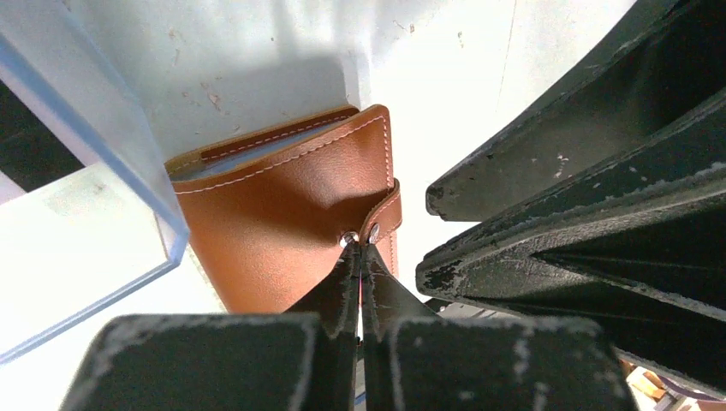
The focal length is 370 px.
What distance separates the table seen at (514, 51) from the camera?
171 millimeters
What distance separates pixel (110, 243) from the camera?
120 millimeters
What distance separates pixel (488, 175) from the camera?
117 millimeters
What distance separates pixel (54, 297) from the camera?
120 millimeters
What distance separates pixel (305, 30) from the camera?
115 millimeters
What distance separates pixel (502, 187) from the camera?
119 millimeters
